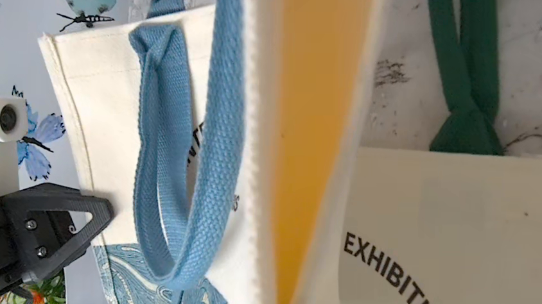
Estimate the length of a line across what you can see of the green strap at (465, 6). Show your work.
Real size ≈ 3.1 cm
Opposite edges: (429, 9), (495, 4)
Apparent size = sqrt((495 - 429)^2 + (9 - 4)^2) = 66 px
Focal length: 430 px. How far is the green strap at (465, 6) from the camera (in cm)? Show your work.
Distance from the camera = focal length * real size / apparent size = 430 * 3.1 / 66 = 20.2 cm
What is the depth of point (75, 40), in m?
0.292
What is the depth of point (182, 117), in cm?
27.1
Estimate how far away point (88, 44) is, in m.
0.292
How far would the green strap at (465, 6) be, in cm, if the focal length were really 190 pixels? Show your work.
Distance from the camera = focal length * real size / apparent size = 190 * 3.1 / 66 = 8.9 cm
